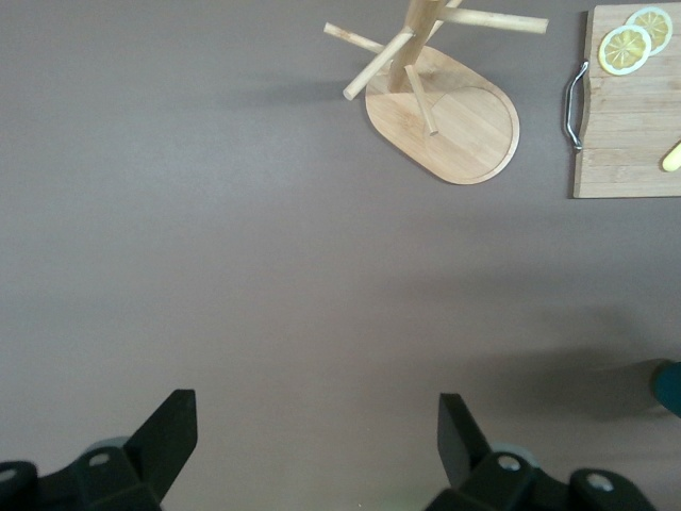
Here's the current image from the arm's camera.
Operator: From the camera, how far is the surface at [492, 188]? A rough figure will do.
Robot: 573 mm
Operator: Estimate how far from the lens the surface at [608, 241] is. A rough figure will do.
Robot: 581 mm
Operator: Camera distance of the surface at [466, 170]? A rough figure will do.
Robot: 561 mm
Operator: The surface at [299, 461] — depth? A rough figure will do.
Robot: 660 mm
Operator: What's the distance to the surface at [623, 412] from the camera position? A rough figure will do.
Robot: 627 mm
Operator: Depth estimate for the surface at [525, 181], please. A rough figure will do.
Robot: 569 mm
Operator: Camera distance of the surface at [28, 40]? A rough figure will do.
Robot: 556 mm
